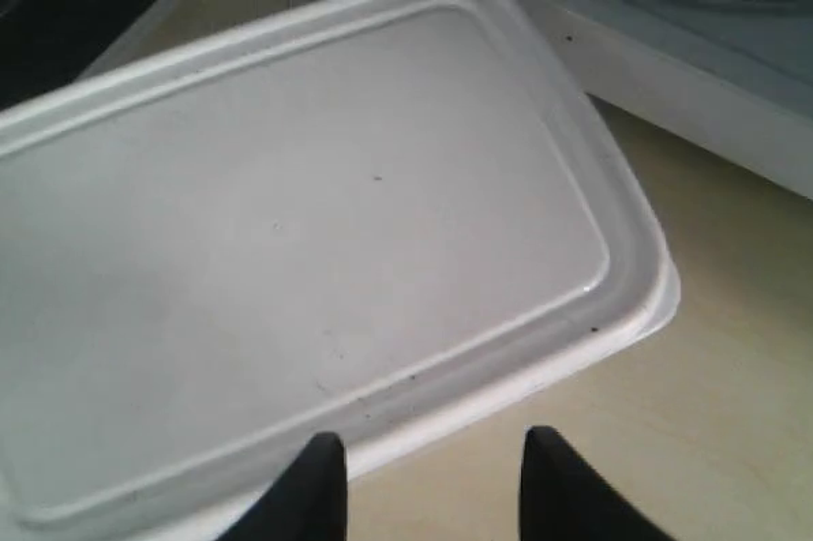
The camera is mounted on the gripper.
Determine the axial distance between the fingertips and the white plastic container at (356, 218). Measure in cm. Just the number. 8.4
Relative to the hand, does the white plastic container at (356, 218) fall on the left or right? left
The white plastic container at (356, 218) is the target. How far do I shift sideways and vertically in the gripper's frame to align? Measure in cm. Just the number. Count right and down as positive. -2.0, -2.7
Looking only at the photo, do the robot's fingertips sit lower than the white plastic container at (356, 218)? yes
